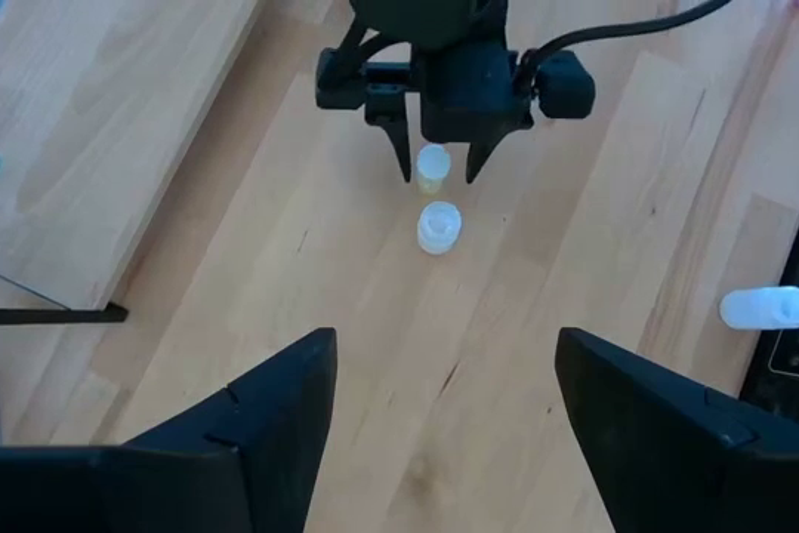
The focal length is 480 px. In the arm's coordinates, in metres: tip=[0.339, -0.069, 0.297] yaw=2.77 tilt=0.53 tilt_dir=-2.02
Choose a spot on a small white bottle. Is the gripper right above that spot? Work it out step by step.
Small white bottle: pixel (770, 308)
Spot straight below the gripper: (400, 358)
Gap right in the picture ≈ 0.282 m
Gap up in the picture ≈ 0.035 m
Picture right, in the arm's axes = (cos(yaw), sin(yaw)) = (cos(2.77), sin(2.77)) = (-0.932, 0.363)
Picture up, in the arm's axes = (-sin(yaw), cos(yaw)) = (-0.363, -0.932)
Move = gap right · picture right + gap up · picture up = 0.282 · (-0.932, 0.363) + 0.035 · (-0.363, -0.932) = (-0.276, 0.070) m
Target = tip + move = (0.339, -0.069) + (-0.276, 0.070) = (0.063, 0.001) m
Length of the move = √((-0.276)² + 0.070²) = 0.285 m
Lined up (within 0.02 m)? 0.285 ≥ 0.02, so no
